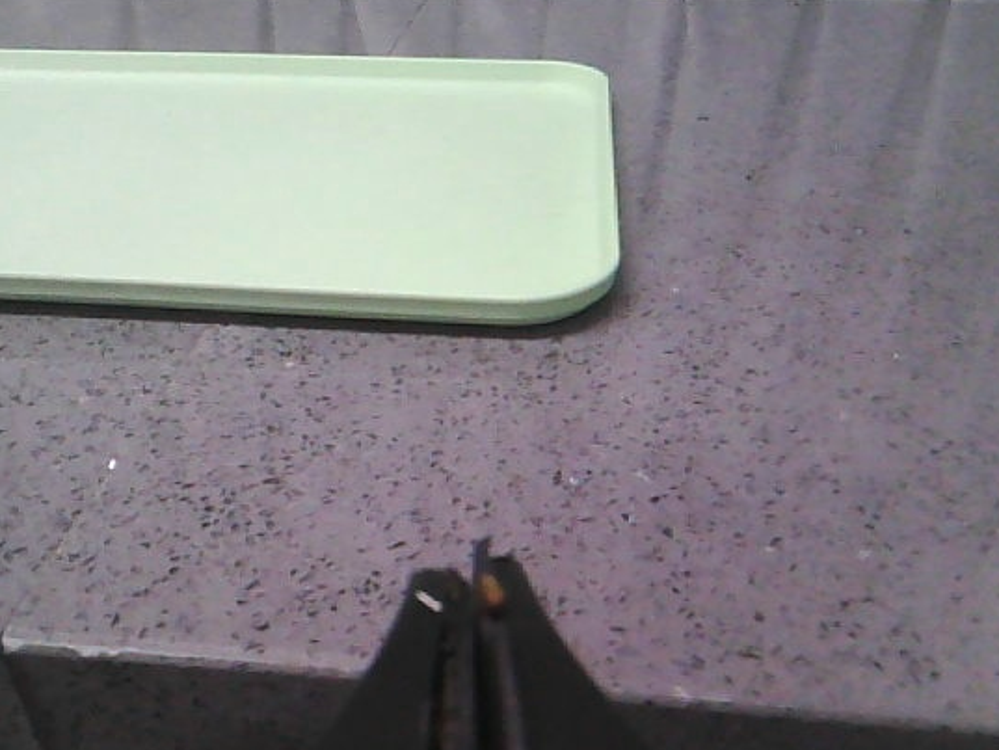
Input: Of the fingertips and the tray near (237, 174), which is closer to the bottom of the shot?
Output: the fingertips
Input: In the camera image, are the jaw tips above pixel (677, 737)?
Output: yes
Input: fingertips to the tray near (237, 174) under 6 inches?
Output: no
